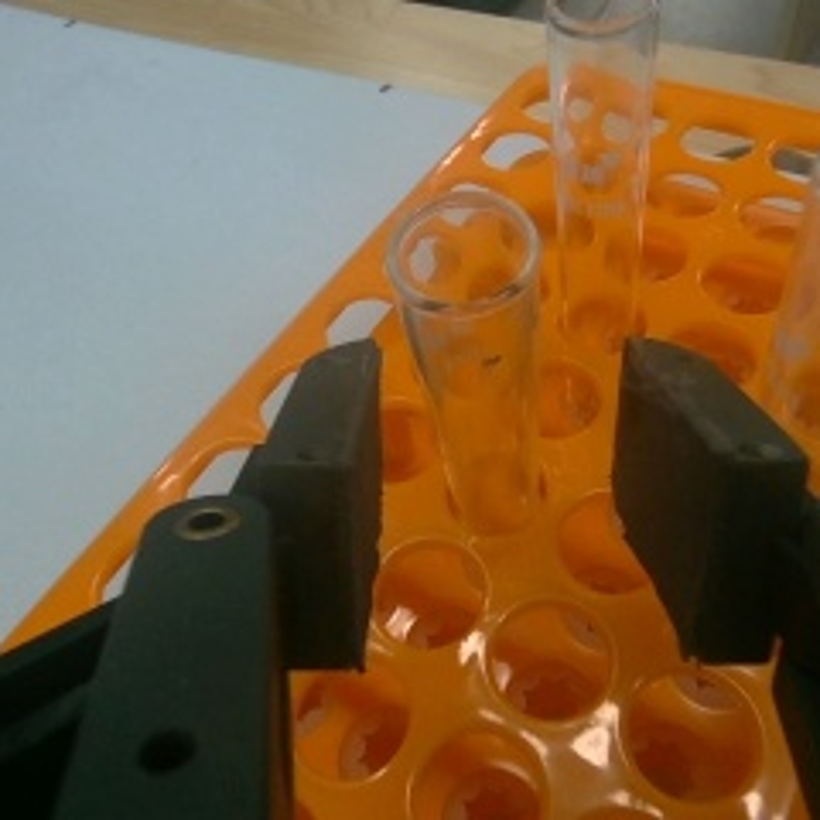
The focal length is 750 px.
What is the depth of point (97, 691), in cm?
5.3
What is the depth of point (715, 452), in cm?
7.2
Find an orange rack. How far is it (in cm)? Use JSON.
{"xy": [531, 708], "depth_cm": 11.3}
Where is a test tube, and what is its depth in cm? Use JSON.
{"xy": [599, 70], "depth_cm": 9.9}
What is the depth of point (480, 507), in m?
0.120
